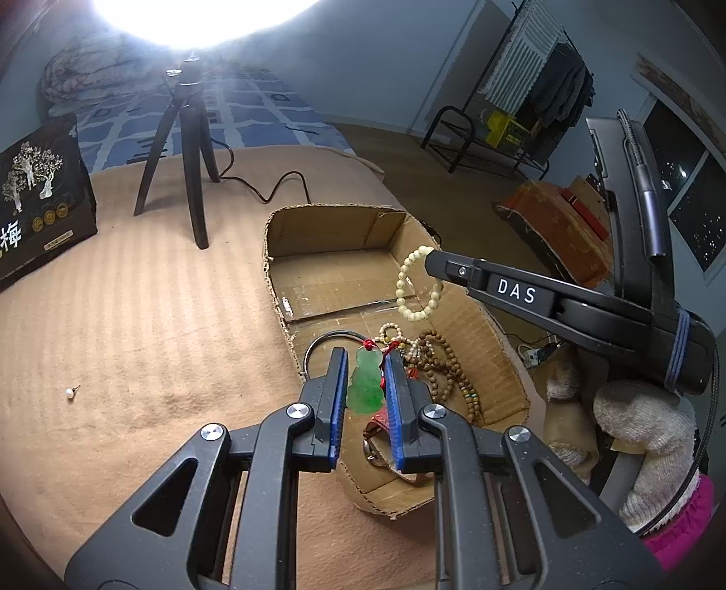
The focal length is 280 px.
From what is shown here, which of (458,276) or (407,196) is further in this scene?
(407,196)

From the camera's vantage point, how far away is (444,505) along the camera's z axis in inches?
1.75

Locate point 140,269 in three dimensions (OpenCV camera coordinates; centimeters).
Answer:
(-23.0, -1.7, 22.2)

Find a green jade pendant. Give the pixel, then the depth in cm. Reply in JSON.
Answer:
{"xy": [364, 384], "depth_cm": 11.2}

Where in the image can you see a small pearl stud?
[71, 393]

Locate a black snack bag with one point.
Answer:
(36, 195)

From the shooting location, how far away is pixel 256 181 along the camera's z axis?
36.9 cm

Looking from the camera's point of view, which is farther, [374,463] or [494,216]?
[494,216]

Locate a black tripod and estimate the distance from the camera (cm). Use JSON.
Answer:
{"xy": [192, 151], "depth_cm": 22.1}

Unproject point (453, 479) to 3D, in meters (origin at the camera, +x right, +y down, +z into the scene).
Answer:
(0.020, 0.043, 0.049)

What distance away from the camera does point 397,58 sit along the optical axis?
1334 mm

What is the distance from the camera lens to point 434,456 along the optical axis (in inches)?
2.45

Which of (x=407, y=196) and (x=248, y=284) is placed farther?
(x=407, y=196)

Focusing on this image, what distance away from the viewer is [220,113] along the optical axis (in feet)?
1.737

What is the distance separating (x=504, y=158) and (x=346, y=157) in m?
2.586

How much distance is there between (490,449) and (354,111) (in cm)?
193.4

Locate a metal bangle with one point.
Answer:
(316, 343)

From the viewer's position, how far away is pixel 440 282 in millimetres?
215

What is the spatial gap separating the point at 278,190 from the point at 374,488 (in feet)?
1.233

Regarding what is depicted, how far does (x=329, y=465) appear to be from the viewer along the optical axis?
2.47 inches

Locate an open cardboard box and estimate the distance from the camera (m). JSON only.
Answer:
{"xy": [282, 272], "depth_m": 0.274}

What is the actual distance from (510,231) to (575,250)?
39.6 cm

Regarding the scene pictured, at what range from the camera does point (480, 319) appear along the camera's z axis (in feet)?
0.833
